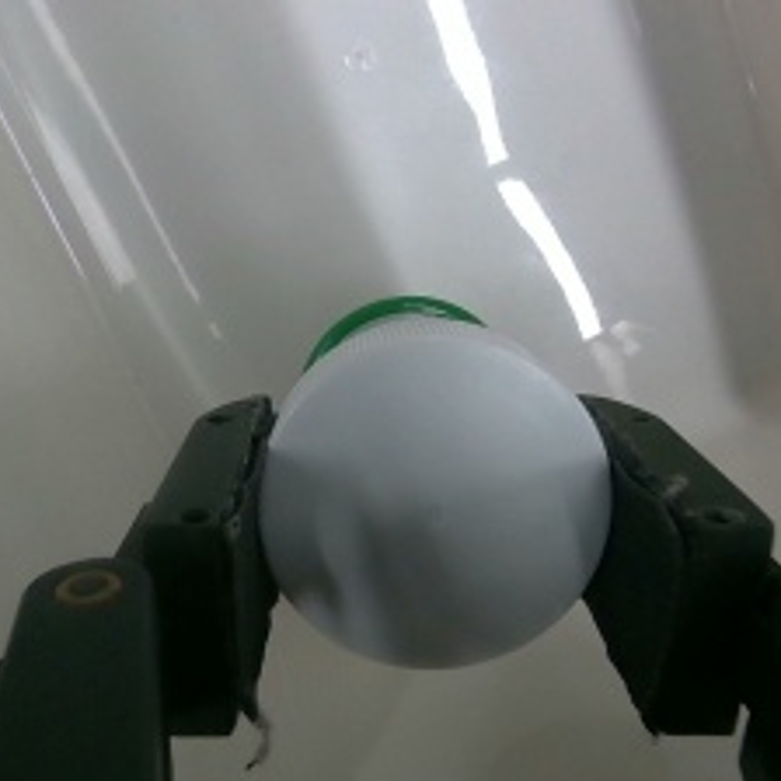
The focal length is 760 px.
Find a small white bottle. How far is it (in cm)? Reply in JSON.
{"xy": [434, 517], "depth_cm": 8.7}
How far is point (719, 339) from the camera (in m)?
0.17
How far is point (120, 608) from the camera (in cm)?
6.8
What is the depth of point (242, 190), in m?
0.16
